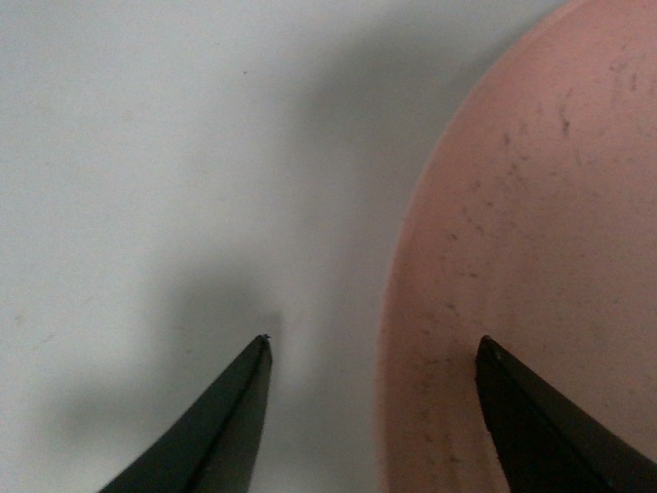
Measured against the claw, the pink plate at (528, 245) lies right.
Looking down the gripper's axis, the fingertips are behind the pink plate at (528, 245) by 18 millimeters.
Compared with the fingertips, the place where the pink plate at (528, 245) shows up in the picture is higher.
